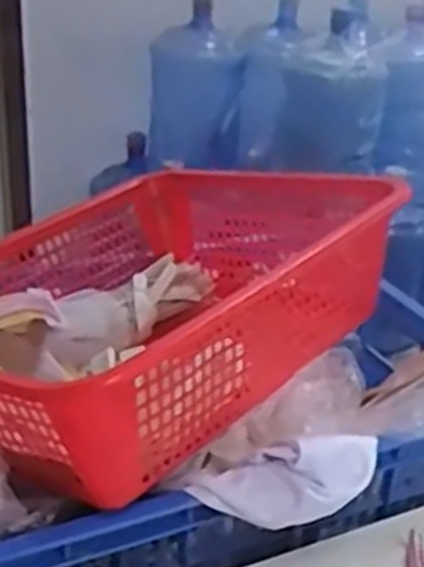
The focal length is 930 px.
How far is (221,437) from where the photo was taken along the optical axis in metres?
0.723

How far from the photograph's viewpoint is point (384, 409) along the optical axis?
750 millimetres

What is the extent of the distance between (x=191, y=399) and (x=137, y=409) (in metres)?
0.056

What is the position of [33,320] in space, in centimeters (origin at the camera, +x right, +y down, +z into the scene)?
(-14.6, 3.1, 76.1)

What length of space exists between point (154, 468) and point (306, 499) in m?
0.114

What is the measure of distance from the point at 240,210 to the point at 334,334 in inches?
7.21

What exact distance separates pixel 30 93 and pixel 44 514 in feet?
6.122

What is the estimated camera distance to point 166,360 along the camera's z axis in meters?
0.586

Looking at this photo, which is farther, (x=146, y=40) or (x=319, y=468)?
(x=146, y=40)

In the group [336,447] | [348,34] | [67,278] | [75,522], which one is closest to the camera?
[75,522]

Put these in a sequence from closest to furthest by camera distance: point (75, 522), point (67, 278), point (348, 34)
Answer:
point (75, 522) < point (67, 278) < point (348, 34)

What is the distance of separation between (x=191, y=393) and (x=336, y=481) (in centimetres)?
12.8

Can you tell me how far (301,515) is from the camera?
0.651 m

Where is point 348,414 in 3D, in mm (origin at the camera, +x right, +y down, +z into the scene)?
(111, 106, 743)

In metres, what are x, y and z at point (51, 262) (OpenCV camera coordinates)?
(-0.153, -0.019, 0.897)

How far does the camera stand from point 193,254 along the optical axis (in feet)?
3.086

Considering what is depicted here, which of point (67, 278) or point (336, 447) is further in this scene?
point (67, 278)

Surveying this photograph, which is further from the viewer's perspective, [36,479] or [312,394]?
[312,394]

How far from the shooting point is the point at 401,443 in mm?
722

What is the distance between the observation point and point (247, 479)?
0.666 metres

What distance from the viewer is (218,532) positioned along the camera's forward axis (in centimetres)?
70.7

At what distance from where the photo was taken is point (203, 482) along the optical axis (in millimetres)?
665

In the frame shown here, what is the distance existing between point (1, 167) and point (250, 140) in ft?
2.481
